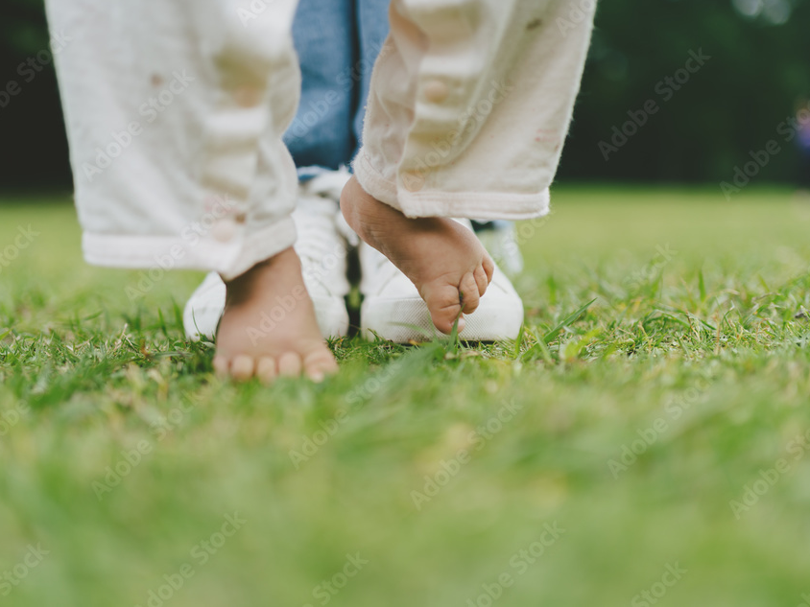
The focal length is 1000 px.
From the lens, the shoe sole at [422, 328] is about 65.2 cm away.
